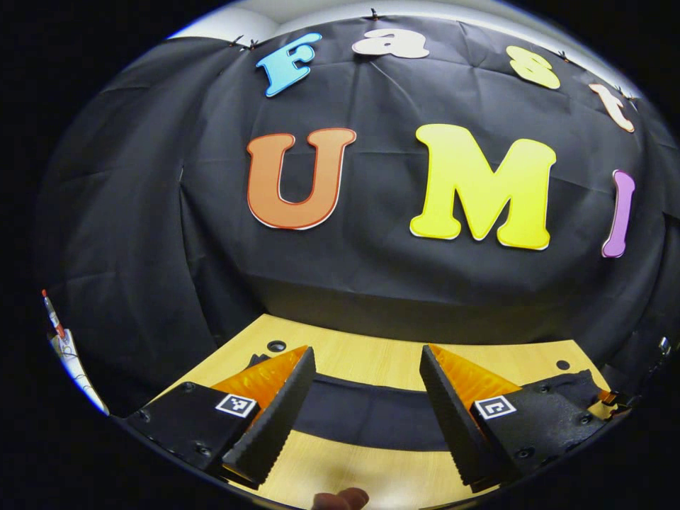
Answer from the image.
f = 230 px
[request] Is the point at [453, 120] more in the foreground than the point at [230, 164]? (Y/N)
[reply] Y
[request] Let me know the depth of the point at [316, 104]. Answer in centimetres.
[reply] Depth: 49.8 centimetres.
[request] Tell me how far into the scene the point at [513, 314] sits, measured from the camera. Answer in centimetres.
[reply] Roughly 45.9 centimetres from the viewpoint.
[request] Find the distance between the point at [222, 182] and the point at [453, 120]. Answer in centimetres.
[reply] I get 66.3 centimetres.
